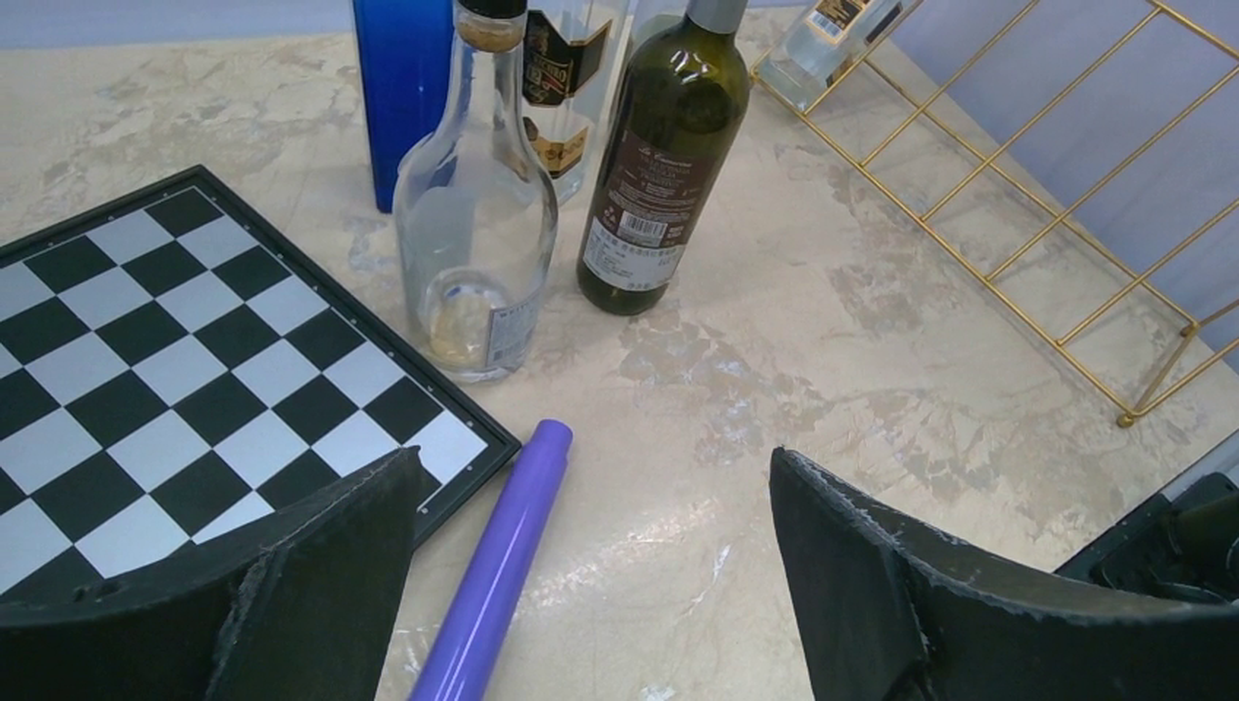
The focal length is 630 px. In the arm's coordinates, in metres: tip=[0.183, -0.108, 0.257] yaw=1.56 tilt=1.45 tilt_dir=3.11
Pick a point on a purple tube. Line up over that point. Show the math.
Purple tube: at (501, 587)
Where the gripper would land: (511, 646)
Error right in the image ≈ -0.010 m
Error up in the image ≈ 0.023 m
Image right, in the arm's axes = (cos(yaw), sin(yaw)) = (cos(1.56), sin(1.56)) = (0.011, 1.000)
Image up, in the arm's axes = (-sin(yaw), cos(yaw)) = (-1.000, 0.011)
Move = error right × image right + error up × image up = -0.010 × (0.011, 1.000) + 0.023 × (-1.000, 0.011) = (-0.023, -0.010) m
Target = tip + move = (0.183, -0.108) + (-0.023, -0.010) = (0.160, -0.118) m
Distance to move = √((-0.023)² + (-0.010)²) = 0.025 m
Already lined up (within 0.02 m)? 0.025 ≥ 0.02, so no
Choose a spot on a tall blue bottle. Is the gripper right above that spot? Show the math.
Tall blue bottle: at (415, 35)
Where the gripper would land: (511, 646)
Error right in the image ≈ -0.105 m
Error up in the image ≈ 0.312 m
Image right, in the arm's axes = (cos(yaw), sin(yaw)) = (cos(1.56), sin(1.56)) = (0.011, 1.000)
Image up, in the arm's axes = (-sin(yaw), cos(yaw)) = (-1.000, 0.011)
Move = error right × image right + error up × image up = -0.105 × (0.011, 1.000) + 0.312 × (-1.000, 0.011) = (-0.313, -0.102) m
Target = tip + move = (0.183, -0.108) + (-0.313, -0.102) = (-0.130, -0.210) m
Distance to move = √((-0.313)² + (-0.102)²) = 0.329 m
Lined up (within 0.02 m)? 0.329 ≥ 0.02, so no
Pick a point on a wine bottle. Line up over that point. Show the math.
Wine bottle: at (681, 101)
Where the gripper would land: (511, 646)
Error right in the image ≈ 0.049 m
Error up in the image ≈ 0.243 m
Image right, in the arm's axes = (cos(yaw), sin(yaw)) = (cos(1.56), sin(1.56)) = (0.011, 1.000)
Image up, in the arm's axes = (-sin(yaw), cos(yaw)) = (-1.000, 0.011)
Move = error right × image right + error up × image up = 0.049 × (0.011, 1.000) + 0.243 × (-1.000, 0.011) = (-0.242, 0.052) m
Target = tip + move = (0.183, -0.108) + (-0.242, 0.052) = (-0.059, -0.056) m
Distance to move = √((-0.242)² + 0.052²) = 0.248 m
Already lined up (within 0.02 m)? 0.248 ≥ 0.02, so no
